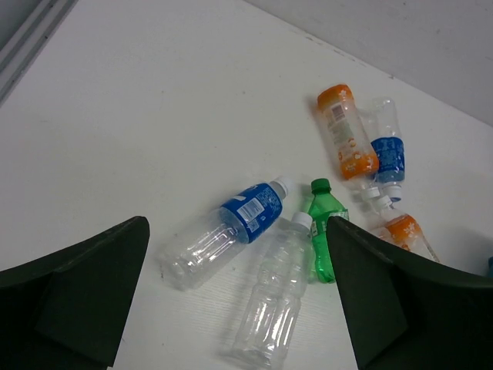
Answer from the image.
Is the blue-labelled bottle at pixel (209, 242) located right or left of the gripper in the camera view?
Left.
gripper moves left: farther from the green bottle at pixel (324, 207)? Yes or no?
Yes.
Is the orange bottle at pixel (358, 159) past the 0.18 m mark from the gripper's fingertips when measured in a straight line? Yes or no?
Yes.
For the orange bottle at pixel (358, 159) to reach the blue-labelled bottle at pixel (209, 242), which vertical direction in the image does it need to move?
Down.
